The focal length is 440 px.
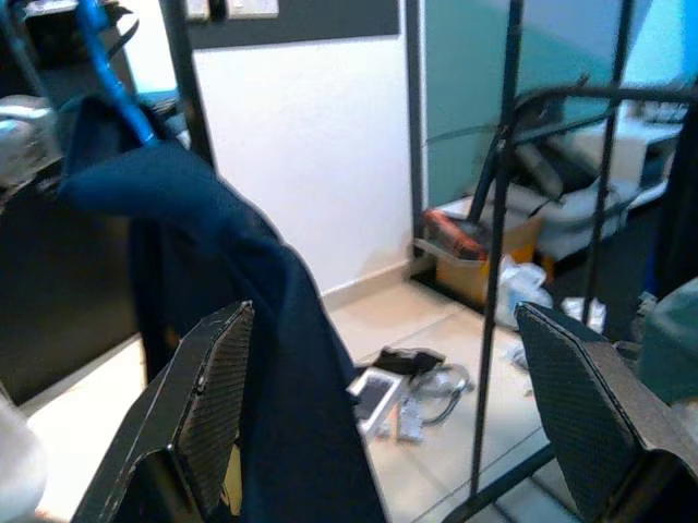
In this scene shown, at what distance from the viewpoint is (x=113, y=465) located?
65mm

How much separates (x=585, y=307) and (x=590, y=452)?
0.918 m

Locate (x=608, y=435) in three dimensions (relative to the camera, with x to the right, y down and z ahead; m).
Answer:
(0.042, 0.029, 0.072)

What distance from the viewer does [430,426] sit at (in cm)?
122.8

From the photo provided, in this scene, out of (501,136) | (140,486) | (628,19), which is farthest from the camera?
(628,19)

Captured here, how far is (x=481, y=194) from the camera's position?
725 mm

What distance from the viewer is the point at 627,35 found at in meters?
0.890

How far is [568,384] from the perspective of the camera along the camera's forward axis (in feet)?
0.279

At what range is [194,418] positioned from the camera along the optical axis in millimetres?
73

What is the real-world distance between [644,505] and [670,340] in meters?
0.448

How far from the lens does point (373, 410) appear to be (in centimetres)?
105.4

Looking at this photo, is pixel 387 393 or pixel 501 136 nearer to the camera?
pixel 501 136

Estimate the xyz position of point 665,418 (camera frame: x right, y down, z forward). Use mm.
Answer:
(50, 26, 70)

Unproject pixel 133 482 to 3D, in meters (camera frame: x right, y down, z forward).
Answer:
(-0.032, 0.033, 0.064)

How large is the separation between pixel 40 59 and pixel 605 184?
976 millimetres

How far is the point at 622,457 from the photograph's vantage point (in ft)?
0.224

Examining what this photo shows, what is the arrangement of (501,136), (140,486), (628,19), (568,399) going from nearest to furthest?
(140,486), (568,399), (501,136), (628,19)

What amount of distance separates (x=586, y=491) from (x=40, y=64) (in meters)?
0.384

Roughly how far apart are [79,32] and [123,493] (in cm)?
32.9

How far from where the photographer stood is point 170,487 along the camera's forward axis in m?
0.069

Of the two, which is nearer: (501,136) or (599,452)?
(599,452)
